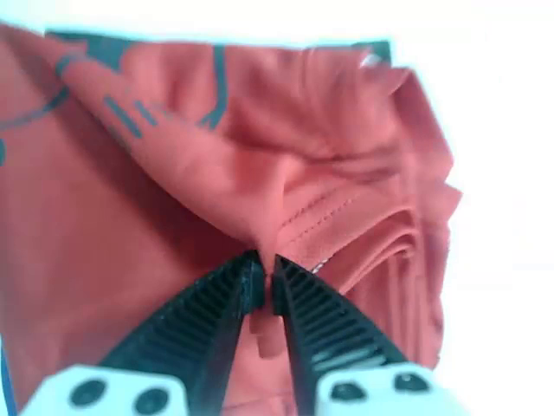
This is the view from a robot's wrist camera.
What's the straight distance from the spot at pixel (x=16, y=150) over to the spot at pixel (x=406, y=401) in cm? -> 15.7 cm
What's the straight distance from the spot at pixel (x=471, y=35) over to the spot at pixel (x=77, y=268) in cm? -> 25.4 cm
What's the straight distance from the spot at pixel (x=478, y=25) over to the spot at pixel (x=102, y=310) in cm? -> 26.3 cm
